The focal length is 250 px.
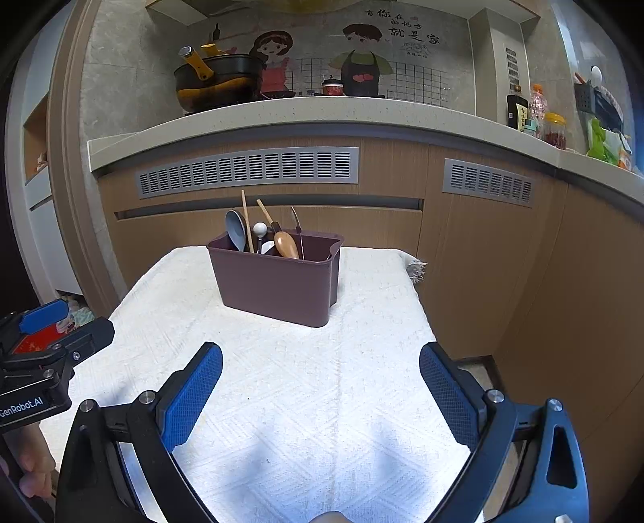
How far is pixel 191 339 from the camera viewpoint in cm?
30.9

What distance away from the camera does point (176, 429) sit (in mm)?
62

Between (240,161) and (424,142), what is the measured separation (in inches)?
15.62

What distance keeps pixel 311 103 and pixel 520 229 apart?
1.968 feet

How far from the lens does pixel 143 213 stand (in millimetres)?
570

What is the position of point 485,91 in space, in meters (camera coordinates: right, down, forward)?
(0.696, -0.767, 0.650)

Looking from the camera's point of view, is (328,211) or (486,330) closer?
(328,211)

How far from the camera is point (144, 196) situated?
1.754ft

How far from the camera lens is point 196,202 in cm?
55.0

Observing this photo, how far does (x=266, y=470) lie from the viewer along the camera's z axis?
0.549ft

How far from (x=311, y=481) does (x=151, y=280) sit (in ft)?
1.55

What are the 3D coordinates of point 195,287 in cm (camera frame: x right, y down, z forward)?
(-23.3, 2.7, 42.1)

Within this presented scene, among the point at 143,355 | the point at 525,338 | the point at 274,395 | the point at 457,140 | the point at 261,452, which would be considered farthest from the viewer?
the point at 525,338

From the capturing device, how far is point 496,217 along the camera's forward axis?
49.5cm

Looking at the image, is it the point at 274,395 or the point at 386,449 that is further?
the point at 274,395

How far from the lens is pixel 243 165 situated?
1.615 feet

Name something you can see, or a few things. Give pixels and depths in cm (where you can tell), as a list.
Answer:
- knife [298, 229]
- caddy [278, 282]: 31.7 cm

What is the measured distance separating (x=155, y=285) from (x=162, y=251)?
0.25 meters
